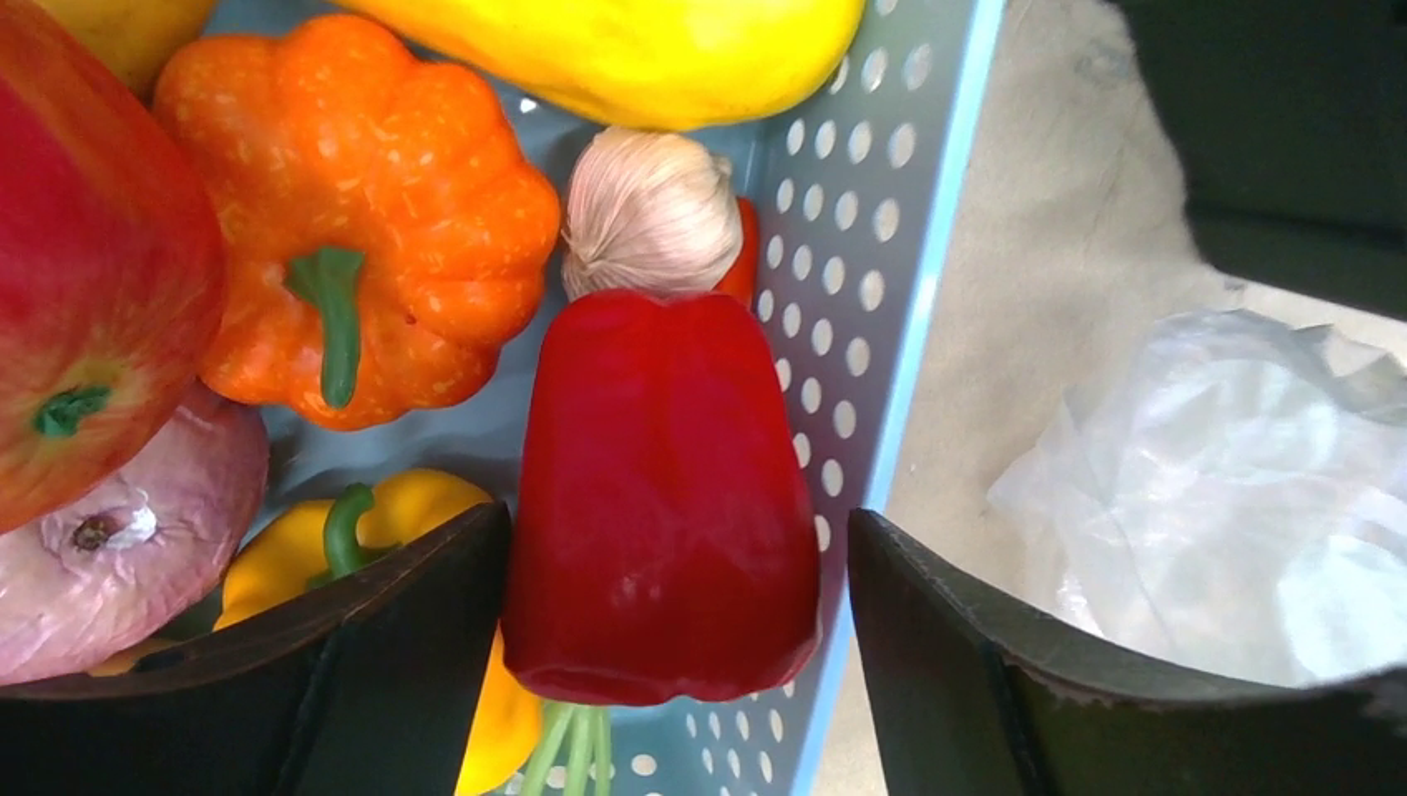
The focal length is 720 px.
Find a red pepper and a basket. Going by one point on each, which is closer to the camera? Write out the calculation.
Red pepper: pixel (661, 609), depth ≈ 11.3 cm
Basket: pixel (847, 166), depth ≈ 15.6 cm
Comparison: 11.3 < 15.6
Answer: red pepper
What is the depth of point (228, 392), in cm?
13.9
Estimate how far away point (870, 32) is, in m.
0.147
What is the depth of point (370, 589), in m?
0.095
